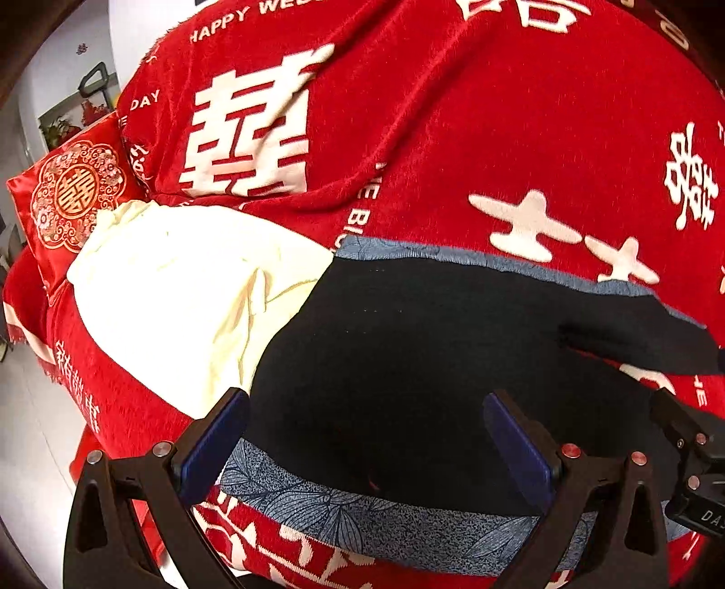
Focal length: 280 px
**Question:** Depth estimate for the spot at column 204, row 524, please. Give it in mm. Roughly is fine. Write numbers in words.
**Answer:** One hundred sixty-nine millimetres

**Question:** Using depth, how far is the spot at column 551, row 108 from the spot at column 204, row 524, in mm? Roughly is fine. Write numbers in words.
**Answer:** Six hundred thirty-four millimetres

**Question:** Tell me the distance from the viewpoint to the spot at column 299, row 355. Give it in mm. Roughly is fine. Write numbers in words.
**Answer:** Two hundred thirty-six millimetres

